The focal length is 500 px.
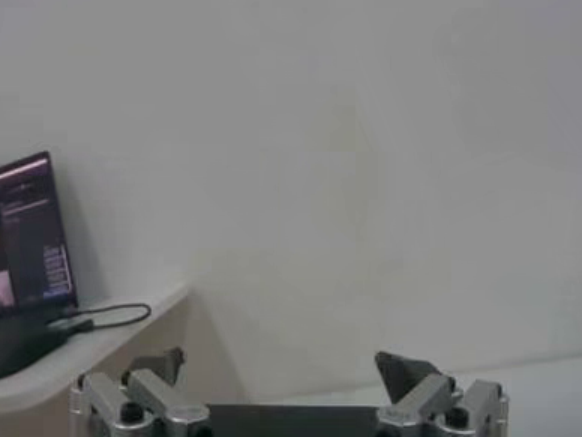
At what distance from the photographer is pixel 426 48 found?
643 mm

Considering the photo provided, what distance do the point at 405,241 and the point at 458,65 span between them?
231mm

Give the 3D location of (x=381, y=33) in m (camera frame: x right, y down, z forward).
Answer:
(0.116, -0.238, 0.654)

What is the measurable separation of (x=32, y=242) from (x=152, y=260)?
205 millimetres

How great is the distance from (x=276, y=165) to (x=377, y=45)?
0.205 m

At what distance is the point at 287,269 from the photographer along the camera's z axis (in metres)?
0.717

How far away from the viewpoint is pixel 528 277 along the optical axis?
0.643 m

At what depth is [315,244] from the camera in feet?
2.310

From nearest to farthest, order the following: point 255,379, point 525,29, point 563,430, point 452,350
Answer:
1. point 563,430
2. point 525,29
3. point 452,350
4. point 255,379

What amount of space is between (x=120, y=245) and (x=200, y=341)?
20.0 cm

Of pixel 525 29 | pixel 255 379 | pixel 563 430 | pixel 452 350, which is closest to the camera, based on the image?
pixel 563 430

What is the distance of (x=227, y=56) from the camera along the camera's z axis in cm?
70.5

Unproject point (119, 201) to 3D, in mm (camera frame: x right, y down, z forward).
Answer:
(-273, -26, 769)

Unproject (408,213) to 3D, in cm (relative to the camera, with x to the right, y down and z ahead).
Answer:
(15.6, -0.5, 67.0)

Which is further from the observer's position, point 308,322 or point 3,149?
point 3,149

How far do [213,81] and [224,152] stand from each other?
0.102 m

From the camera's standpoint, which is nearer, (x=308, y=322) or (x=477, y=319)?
(x=477, y=319)

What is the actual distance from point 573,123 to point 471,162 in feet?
0.398

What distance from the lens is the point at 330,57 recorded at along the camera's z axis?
2.206 feet

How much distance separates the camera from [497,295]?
0.654 m

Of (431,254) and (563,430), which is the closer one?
(563,430)

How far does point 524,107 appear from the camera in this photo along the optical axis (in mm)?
624

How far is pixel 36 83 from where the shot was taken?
30.73 inches
